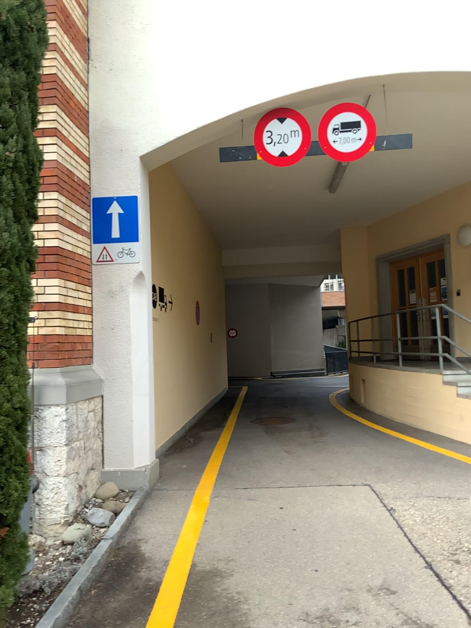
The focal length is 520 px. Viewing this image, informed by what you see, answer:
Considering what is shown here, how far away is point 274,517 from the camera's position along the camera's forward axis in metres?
4.23

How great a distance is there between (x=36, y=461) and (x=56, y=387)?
607 mm

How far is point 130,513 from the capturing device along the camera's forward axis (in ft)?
14.5

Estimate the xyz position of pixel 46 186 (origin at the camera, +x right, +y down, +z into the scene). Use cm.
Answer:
(-163, -105, 452)

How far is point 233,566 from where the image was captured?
346cm

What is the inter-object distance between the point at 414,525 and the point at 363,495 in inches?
27.2

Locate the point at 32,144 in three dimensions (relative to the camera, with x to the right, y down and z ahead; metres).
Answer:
(-1.08, -0.86, 2.76)

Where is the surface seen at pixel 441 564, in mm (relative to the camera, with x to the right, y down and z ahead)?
(1345, 1670, 3379)

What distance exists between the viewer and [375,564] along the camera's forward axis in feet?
11.2

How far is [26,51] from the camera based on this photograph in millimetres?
2742

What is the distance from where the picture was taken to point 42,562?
3479 mm

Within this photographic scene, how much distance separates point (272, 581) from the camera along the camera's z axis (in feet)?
10.7

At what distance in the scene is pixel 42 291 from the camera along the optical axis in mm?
4484

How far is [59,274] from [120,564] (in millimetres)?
2416

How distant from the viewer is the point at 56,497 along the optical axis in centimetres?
432
